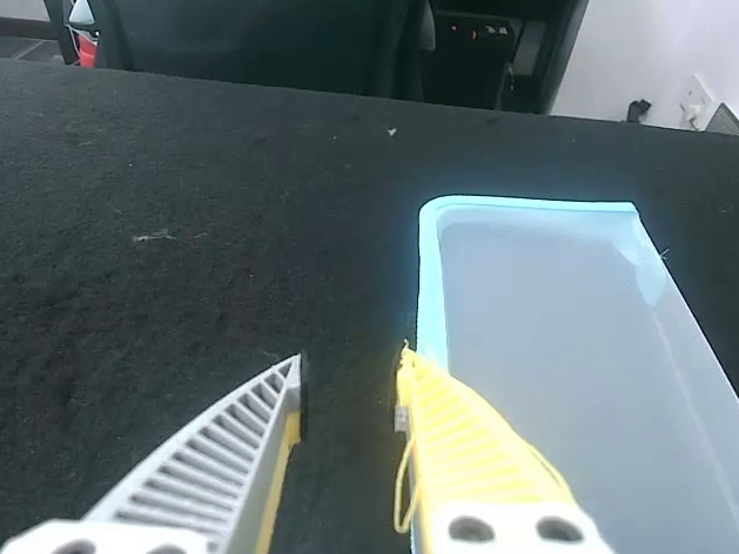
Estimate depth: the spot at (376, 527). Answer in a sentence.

That's 21.9 centimetres.

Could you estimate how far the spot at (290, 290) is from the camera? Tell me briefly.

Close to 30.5 centimetres.

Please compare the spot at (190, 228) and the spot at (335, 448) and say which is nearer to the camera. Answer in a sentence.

The spot at (335, 448) is the nearer one.

